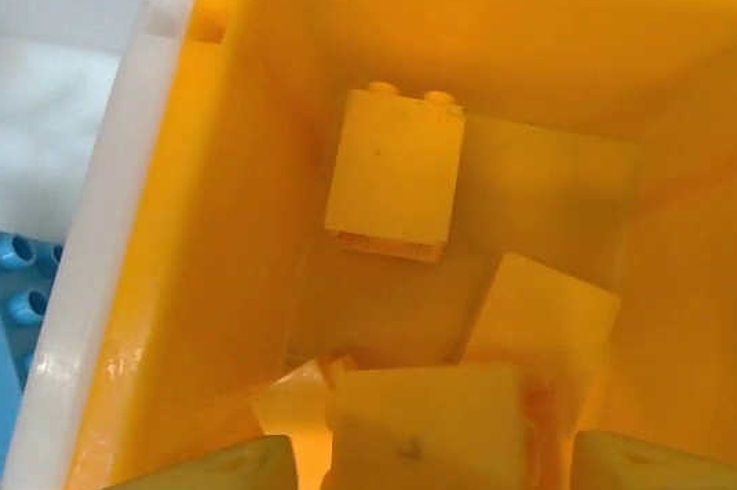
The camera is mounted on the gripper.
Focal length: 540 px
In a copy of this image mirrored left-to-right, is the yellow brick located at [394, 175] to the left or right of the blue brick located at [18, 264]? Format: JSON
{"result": "left"}
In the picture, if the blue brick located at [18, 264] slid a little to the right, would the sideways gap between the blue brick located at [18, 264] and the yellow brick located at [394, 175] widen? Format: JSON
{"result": "no"}
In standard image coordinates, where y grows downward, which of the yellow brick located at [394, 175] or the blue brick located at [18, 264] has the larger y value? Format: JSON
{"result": "the blue brick"}
